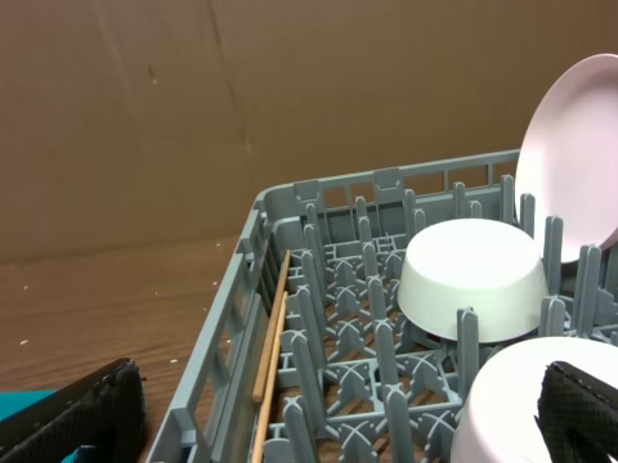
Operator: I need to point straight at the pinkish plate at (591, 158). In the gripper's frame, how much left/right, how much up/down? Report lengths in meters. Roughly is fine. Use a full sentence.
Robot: In the gripper frame, pointing the fingers straight at the pinkish plate at (591, 158) calls for a shift of 0.23 m to the right and 0.03 m down.
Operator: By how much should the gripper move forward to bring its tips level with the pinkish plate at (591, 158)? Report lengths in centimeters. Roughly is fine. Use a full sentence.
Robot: Along where the gripper points, the separation between its tips and the pinkish plate at (591, 158) is 31 cm.
